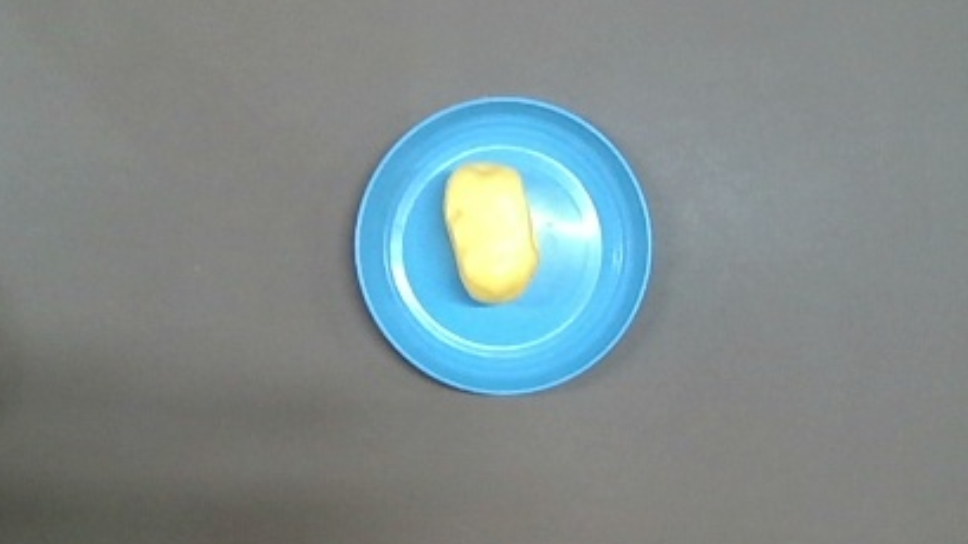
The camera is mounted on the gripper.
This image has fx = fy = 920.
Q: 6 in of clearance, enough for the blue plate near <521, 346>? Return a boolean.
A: False
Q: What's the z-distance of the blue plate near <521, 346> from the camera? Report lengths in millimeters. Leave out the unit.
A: 625
